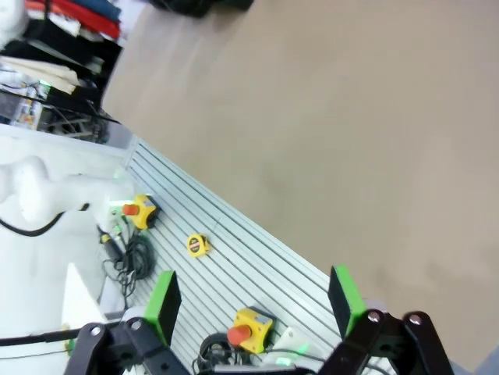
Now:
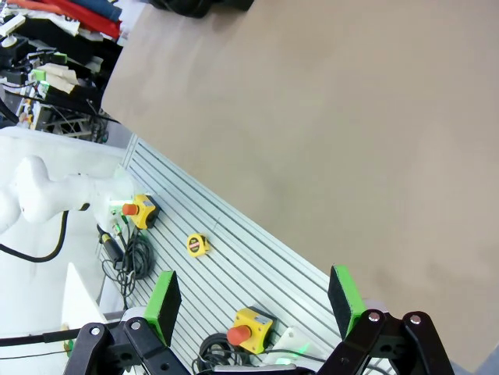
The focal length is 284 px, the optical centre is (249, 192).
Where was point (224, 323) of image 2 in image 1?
[225, 322]
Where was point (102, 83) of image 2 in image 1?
[103, 83]
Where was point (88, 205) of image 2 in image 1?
[88, 205]
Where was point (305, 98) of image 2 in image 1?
[304, 99]
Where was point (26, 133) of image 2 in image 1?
[26, 134]
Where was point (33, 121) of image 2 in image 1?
[34, 122]
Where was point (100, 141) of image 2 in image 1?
[100, 142]
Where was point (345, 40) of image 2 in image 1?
[344, 40]
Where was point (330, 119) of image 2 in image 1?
[329, 119]
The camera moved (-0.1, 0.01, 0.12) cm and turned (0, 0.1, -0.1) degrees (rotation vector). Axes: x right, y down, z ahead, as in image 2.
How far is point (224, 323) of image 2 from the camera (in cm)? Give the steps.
In image 1: (225, 322)
Lens distortion: too large to triangulate
Estimated depth: about 66.1 cm
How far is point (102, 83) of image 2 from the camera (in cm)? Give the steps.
In image 1: (103, 83)
Lens distortion: too large to triangulate
Estimated depth: about 242.9 cm
